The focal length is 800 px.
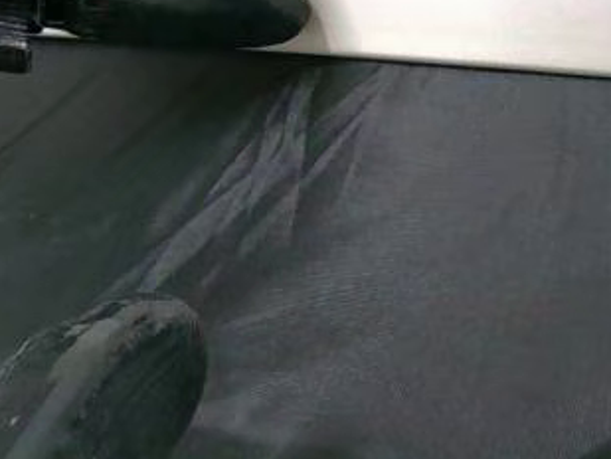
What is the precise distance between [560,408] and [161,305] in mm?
77

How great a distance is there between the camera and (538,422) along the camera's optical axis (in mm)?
136

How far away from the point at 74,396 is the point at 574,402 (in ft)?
0.308

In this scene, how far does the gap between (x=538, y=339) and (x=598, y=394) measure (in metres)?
0.017

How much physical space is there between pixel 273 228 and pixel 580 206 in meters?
0.071

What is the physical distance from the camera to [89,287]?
0.668ft

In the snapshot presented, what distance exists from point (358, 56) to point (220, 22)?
0.046m

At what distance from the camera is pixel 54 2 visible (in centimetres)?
19.3

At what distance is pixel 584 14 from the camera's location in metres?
0.194

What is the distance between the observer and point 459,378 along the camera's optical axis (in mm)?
148

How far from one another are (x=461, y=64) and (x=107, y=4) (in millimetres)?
94

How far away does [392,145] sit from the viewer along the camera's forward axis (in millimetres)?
204

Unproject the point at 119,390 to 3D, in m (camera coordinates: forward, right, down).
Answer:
(0.079, -0.018, 0.016)

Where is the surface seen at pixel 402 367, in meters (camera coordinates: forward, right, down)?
(0.154, 0.019, 0.027)

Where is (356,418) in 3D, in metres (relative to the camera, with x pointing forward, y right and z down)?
(0.147, 0.010, 0.035)

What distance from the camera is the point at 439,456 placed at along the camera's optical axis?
0.450 ft

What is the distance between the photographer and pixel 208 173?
0.216 metres

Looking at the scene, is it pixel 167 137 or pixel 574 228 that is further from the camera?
pixel 167 137

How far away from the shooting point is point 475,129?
7.87 inches
